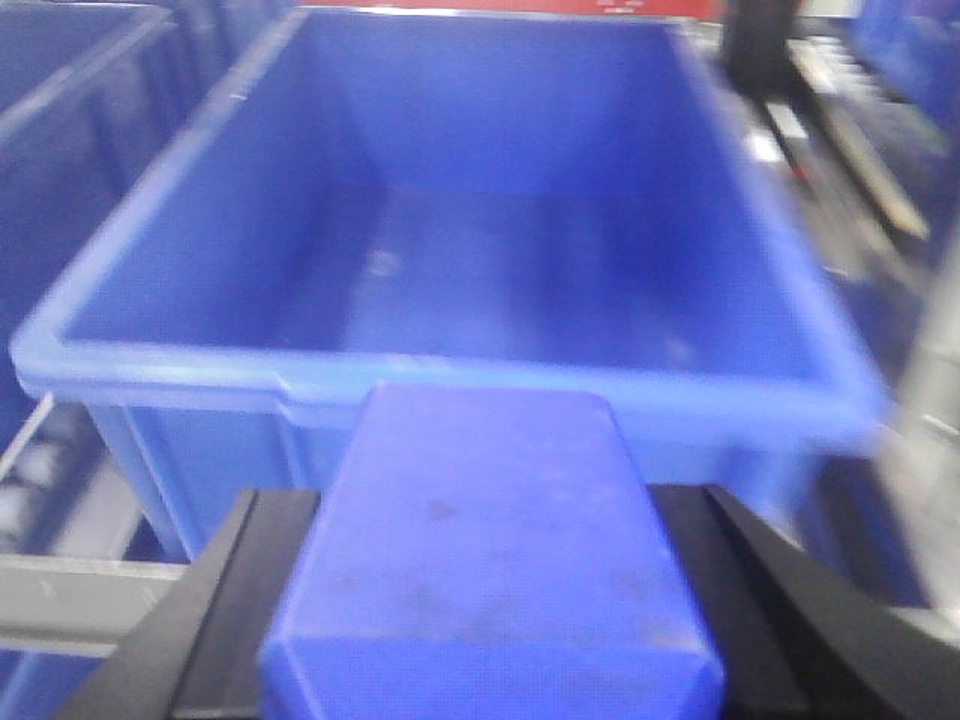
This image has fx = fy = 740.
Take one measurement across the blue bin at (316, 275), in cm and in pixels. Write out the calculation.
Actual span: about 37.8 cm
Opposite edges: (50, 293), (806, 244)
Span in the image = sqrt((806 - 50)^2 + (293 - 244)^2) = 758 px
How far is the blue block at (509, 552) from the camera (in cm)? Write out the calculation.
Actual span: about 3.8 cm
Opposite edges: (303, 552), (671, 552)
Span in the image = 671 - 303 = 368 px
Depth = focal length * actual span / span in the image = 740 * 3.8 / 368 = 7.6 cm
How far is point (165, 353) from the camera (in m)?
0.323
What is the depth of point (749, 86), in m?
1.033
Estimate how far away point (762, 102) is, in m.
1.031
